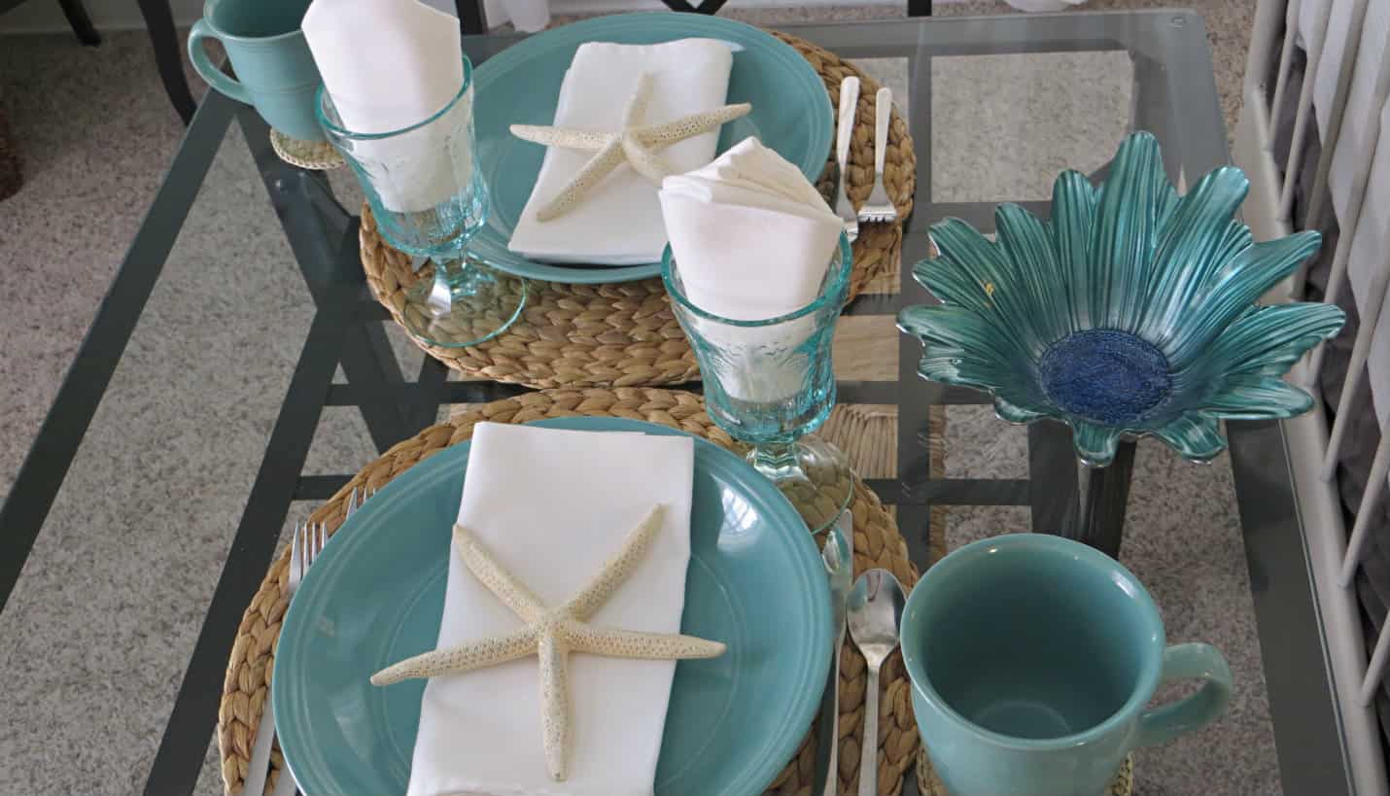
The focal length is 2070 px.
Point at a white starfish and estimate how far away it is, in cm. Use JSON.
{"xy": [552, 634], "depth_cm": 101.9}
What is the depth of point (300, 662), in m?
1.036
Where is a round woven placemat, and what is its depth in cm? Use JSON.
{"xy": [641, 309], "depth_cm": 121.9}
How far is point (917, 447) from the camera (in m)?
1.166
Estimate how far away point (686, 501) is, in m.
1.080
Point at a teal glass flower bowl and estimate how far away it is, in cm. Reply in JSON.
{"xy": [1124, 311], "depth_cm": 112.0}
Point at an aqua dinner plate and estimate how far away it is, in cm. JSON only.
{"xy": [404, 613], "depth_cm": 106.7}
